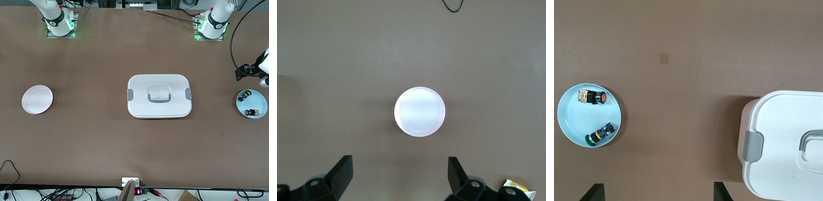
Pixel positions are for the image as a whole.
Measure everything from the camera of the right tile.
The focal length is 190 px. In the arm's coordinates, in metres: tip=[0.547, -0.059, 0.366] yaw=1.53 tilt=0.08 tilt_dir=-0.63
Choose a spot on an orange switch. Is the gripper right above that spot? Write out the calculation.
Orange switch: at (592, 96)
Where the gripper would land: (674, 118)
Offset right in the picture ≈ -0.220 m
Offset up in the picture ≈ 0.067 m
Picture right, in the arm's axes = (cos(yaw), sin(yaw)) = (cos(1.53), sin(1.53)) = (0.041, 0.999)
Picture up, in the arm's axes = (-sin(yaw), cos(yaw)) = (-0.999, 0.041)
Move = offset right × picture right + offset up × picture up = -0.220 × (0.041, 0.999) + 0.067 × (-0.999, 0.041) = (-0.076, -0.217) m
New position = tip + move = (0.547, -0.059) + (-0.076, -0.217) = (0.471, -0.276) m
Distance to move = √((-0.076)² + (-0.217)²) = 0.230 m
Lined up (within 0.02 m)? 0.230 ≥ 0.02, so no
